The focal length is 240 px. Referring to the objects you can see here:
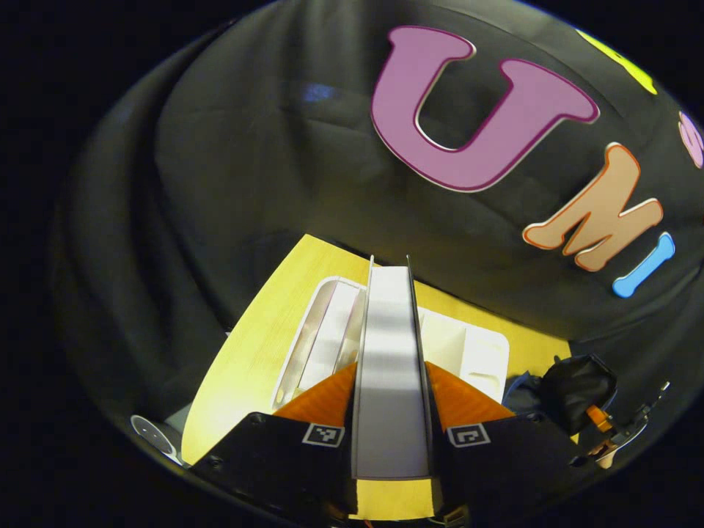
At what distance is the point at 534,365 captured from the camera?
519mm

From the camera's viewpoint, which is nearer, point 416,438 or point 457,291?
point 416,438

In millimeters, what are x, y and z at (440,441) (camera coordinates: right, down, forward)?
(29, 76, 59)

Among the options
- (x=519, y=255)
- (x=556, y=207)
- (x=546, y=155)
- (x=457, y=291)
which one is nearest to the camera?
(x=546, y=155)

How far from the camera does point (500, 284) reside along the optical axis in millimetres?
507

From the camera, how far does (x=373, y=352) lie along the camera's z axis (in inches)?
5.03

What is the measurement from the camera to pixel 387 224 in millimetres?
495

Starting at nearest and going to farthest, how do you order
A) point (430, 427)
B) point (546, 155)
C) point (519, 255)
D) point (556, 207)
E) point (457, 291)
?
point (430, 427), point (546, 155), point (556, 207), point (519, 255), point (457, 291)

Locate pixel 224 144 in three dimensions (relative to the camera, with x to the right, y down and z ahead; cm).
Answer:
(-23.7, -23.5, 32.0)

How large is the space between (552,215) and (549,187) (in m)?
0.071

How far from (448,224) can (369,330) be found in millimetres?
370

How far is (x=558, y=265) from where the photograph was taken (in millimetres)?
388

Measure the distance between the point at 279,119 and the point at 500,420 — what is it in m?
0.482

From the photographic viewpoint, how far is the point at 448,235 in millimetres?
457

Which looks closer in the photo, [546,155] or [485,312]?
[546,155]

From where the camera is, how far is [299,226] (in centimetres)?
56.4

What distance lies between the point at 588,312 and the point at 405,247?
26.36 inches

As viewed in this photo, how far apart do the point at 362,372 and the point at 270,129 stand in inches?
16.96

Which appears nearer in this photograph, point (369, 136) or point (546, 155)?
point (546, 155)

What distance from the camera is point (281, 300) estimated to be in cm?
48.1

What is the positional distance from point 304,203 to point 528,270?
0.550 metres

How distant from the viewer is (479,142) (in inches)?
9.78

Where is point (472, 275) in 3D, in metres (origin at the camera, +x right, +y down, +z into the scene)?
(0.294, 0.031, 0.519)
